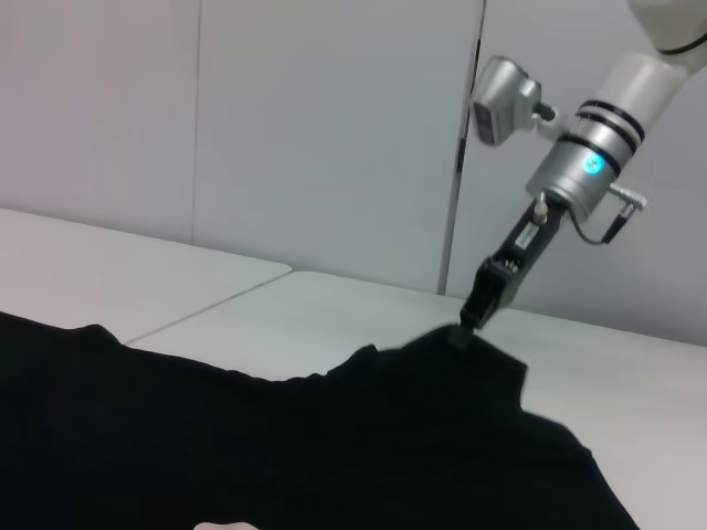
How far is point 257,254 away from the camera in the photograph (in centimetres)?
94.4

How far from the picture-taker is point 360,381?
52.8 centimetres

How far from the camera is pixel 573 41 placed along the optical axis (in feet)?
2.45

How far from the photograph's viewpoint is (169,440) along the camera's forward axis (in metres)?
0.43

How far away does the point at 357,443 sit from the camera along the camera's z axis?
44.5 centimetres

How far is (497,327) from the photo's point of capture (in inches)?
29.38

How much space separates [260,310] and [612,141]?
385mm

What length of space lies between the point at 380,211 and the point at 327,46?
0.21 meters

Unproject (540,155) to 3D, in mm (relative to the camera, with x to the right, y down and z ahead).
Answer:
(225, -132, 783)

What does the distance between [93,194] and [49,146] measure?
0.10 meters

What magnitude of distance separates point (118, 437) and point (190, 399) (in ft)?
0.22

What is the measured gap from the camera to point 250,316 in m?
0.70

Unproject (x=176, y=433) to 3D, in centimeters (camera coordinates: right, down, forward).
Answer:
(-11.1, 10.7, 44.1)

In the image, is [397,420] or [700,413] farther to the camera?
[700,413]

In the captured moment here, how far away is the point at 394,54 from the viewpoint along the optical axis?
81.6 centimetres

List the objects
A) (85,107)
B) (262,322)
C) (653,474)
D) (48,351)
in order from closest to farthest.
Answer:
(653,474) → (48,351) → (262,322) → (85,107)

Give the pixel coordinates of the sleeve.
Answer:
[464, 358]

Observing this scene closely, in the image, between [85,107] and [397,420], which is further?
[85,107]
